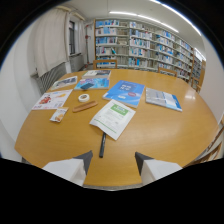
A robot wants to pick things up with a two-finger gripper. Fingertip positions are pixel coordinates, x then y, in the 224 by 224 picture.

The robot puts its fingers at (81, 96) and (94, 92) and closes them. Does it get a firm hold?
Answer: No

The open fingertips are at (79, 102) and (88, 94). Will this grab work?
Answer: Yes

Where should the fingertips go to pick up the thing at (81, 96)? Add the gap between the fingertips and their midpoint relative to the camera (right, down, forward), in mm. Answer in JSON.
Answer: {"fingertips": [[77, 100], [90, 96]], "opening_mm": 84, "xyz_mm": [-165, -82, 491]}

